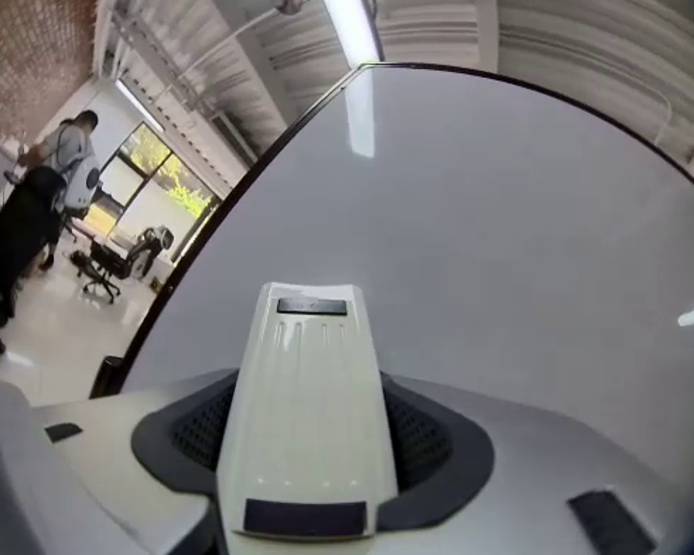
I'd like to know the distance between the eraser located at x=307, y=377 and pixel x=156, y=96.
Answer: 426.1 cm
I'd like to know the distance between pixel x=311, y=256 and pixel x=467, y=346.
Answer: 10.8 cm
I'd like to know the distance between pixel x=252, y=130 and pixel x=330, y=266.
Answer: 306.5 cm
